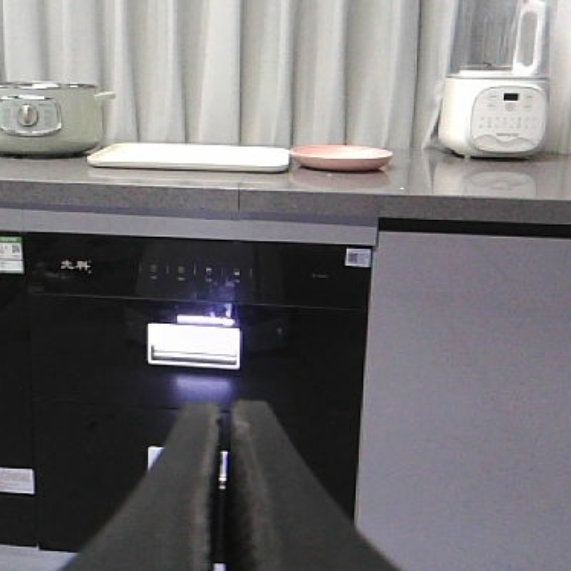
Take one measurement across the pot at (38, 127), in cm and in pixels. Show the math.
Real size ≈ 14.5 cm
Edge pixels: (38, 81), (38, 154)
Apparent size = 154 - 81 = 73 px
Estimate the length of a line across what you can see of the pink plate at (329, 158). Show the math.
Real size ≈ 17.9 cm
Edge pixels: (293, 158), (390, 158)
Apparent size = 390 - 293 = 97 px
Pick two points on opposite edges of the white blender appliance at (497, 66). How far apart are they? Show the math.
Real size ≈ 21.8 cm
Edge pixels: (450, 63), (548, 70)
Apparent size = √((548 - 450)² + (70 - 63)²) = 98 px
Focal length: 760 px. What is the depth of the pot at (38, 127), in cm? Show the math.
Depth = focal length × real size / apparent size = 760 × 14.5 / 73 = 151.0 cm
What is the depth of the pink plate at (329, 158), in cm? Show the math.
Depth = focal length × real size / apparent size = 760 × 17.9 / 97 = 140.2 cm
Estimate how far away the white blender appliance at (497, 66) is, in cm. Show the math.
Depth = focal length × real size / apparent size = 760 × 21.8 / 98 = 169.1 cm
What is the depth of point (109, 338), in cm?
134.1
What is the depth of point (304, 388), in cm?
132.8
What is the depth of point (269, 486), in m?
0.091
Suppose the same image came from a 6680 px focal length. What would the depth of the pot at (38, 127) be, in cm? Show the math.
Depth = focal length × real size / apparent size = 6680 × 14.5 / 73 = 1326.8 cm
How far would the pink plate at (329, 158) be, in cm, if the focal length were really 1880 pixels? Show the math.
Depth = focal length × real size / apparent size = 1880 × 17.9 / 97 = 346.9 cm
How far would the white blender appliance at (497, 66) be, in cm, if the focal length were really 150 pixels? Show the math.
Depth = focal length × real size / apparent size = 150 × 21.8 / 98 = 33.4 cm
